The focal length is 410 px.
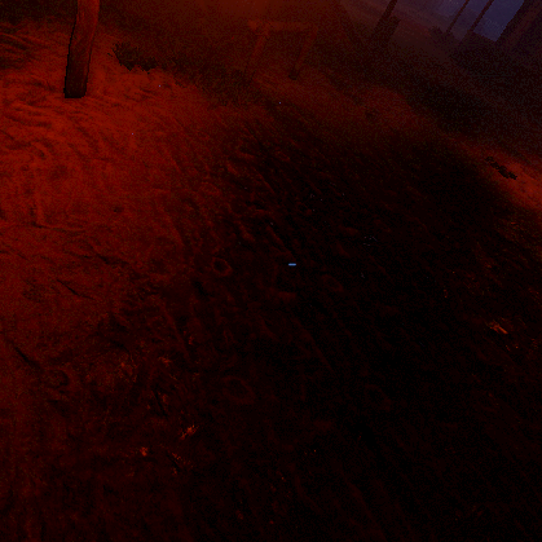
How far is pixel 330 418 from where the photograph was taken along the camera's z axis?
2653 millimetres

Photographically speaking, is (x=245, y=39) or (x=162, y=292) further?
(x=245, y=39)

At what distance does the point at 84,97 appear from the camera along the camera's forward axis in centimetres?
395

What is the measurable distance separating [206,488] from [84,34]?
12.4 feet

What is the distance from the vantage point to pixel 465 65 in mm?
16556

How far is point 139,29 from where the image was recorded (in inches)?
231

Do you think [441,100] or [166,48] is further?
[441,100]

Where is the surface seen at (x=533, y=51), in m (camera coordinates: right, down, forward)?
(11.46, -9.73, 18.13)

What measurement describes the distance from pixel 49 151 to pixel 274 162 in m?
2.37

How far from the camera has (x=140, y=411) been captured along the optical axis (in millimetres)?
2187

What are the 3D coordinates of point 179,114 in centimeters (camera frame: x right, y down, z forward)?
(-107, -181, 455)

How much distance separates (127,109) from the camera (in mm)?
4178

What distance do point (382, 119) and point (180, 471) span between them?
6.92 metres

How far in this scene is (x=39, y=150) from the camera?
3174mm

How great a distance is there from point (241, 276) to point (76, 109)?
2.40m

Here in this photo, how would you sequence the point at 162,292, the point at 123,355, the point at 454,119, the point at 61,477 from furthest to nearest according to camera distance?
the point at 454,119 → the point at 162,292 → the point at 123,355 → the point at 61,477

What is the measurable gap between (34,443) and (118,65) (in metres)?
4.50

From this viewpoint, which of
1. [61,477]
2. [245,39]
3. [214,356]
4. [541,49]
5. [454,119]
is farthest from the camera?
[541,49]

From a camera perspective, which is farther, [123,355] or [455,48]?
[455,48]

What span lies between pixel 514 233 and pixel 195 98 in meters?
4.73

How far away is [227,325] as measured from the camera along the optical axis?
9.18 feet

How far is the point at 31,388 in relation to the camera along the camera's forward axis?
2.03 m

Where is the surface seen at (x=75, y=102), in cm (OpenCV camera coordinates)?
(-196, -168, 385)
